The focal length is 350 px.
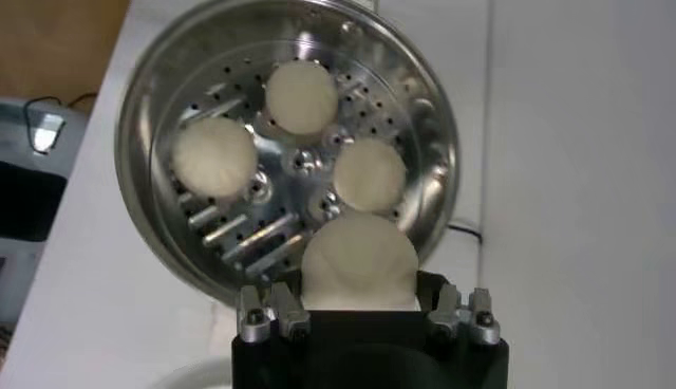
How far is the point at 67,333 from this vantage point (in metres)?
0.415

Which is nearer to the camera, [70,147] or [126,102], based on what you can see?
[126,102]

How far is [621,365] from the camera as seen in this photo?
1.039 ft

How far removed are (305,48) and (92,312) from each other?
1.351 ft

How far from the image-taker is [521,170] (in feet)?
1.659

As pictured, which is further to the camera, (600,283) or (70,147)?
(70,147)

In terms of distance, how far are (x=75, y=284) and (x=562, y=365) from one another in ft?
1.905

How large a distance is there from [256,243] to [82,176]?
0.294 meters

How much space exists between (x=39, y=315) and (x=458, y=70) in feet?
2.347

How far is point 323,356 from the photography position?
0.133 meters

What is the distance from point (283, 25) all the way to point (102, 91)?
303 millimetres

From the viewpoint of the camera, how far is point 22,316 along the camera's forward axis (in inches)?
16.15

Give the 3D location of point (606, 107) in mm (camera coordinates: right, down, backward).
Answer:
(299, -100, -387)

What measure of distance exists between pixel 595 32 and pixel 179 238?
532mm

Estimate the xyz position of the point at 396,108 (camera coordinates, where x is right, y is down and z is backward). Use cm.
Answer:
(6.3, -10.2, -40.1)

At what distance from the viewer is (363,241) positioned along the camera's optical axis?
21.5 cm

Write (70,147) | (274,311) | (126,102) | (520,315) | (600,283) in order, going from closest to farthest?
(274,311) < (126,102) < (600,283) < (520,315) < (70,147)

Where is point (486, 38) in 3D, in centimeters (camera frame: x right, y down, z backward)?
(27.4, -29.8, -65.1)

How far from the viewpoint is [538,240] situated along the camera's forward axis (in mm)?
447

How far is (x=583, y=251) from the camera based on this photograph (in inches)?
14.88

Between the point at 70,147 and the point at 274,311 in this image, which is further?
the point at 70,147

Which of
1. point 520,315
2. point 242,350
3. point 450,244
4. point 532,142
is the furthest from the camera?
point 450,244

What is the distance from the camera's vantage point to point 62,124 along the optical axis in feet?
3.088
